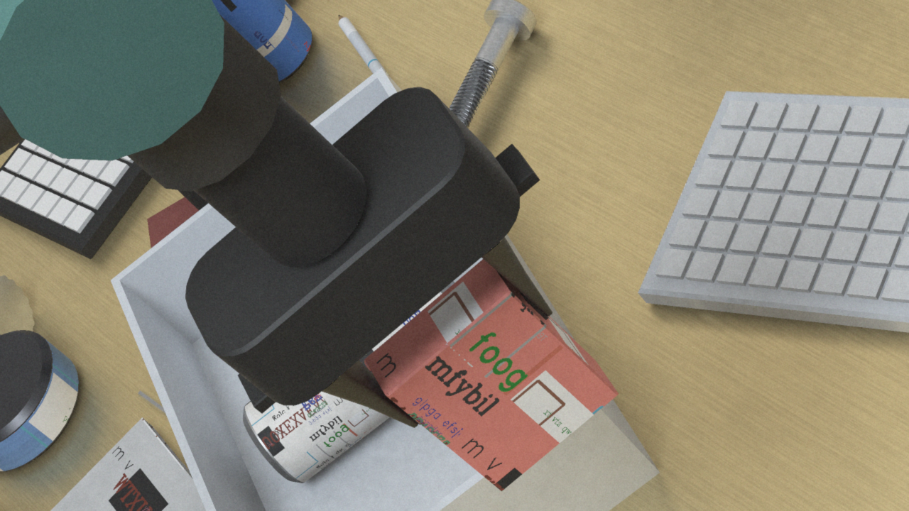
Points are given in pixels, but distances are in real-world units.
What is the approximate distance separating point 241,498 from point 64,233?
0.316 meters

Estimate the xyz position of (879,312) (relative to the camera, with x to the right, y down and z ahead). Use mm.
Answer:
(205, 28, 1123)

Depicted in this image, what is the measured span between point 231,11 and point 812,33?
376 mm

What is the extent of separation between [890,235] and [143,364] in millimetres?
489

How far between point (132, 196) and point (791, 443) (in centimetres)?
54.2

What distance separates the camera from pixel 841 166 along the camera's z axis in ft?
3.896

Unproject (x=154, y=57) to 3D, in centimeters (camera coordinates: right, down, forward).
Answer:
(-9.0, -5.9, 69.5)

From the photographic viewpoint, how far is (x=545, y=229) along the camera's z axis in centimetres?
129.4

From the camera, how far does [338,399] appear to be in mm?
1236

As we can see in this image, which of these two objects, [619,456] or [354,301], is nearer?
[354,301]

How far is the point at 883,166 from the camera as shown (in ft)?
3.842

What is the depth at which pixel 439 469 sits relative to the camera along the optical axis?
4.038 feet

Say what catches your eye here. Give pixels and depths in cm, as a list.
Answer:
- box (491,376): 87.3 cm

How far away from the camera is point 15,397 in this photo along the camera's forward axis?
139.8 centimetres

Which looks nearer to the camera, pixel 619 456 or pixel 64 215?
pixel 619 456

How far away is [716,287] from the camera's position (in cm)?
118.6

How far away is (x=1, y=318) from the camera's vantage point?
4.777 feet

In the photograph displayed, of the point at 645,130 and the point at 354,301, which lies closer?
the point at 354,301
